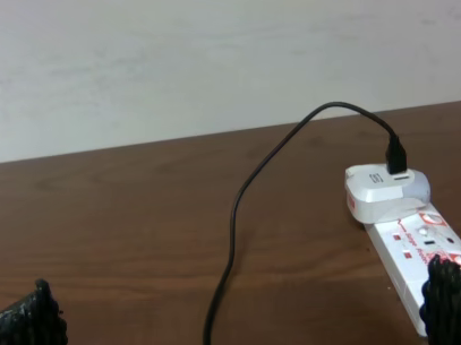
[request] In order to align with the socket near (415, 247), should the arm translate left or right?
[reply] Right
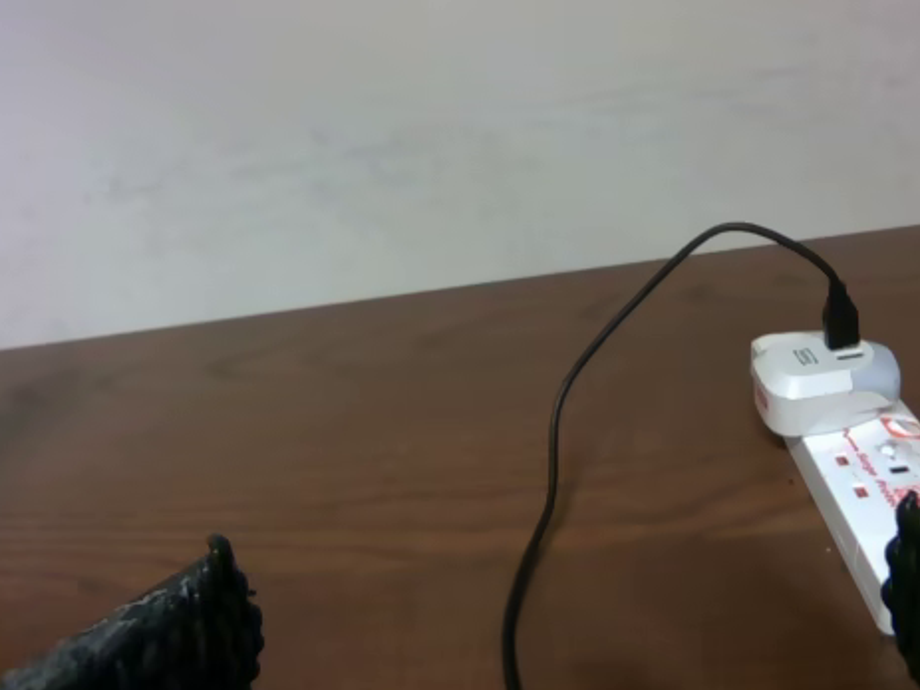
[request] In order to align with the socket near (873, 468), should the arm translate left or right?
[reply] Right
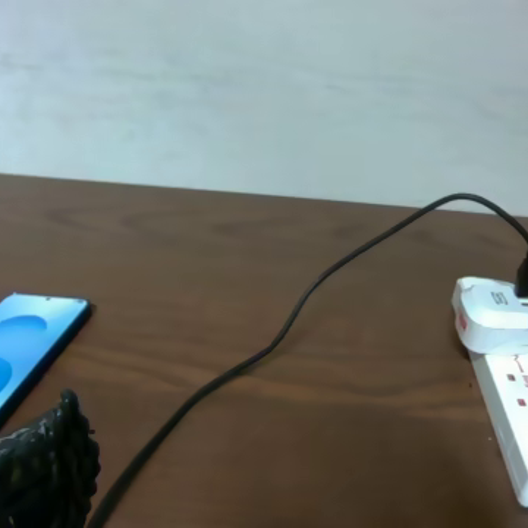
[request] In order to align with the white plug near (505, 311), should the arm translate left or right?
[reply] Right
